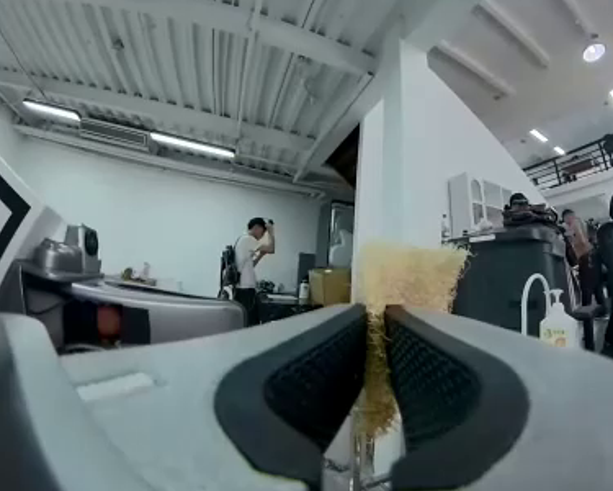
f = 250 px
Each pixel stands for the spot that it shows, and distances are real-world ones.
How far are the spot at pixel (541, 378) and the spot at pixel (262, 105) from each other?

310.4 cm

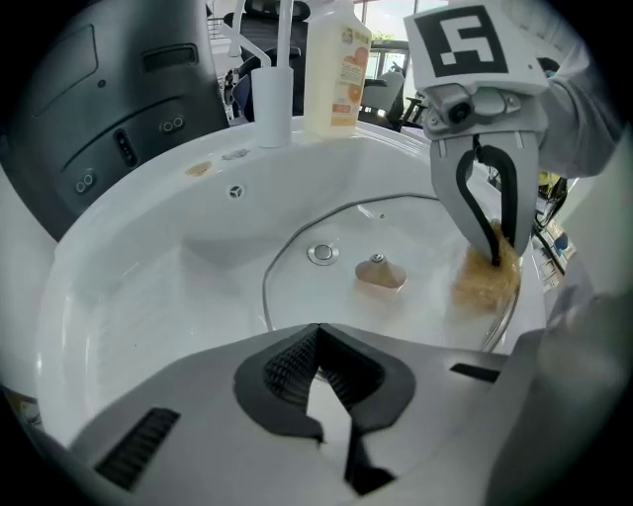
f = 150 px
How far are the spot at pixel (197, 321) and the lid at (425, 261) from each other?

35.7 cm

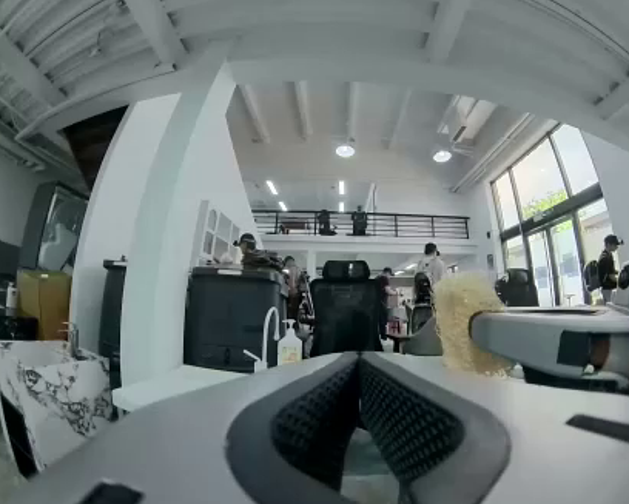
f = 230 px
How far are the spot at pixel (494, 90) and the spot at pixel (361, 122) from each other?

194.5 cm

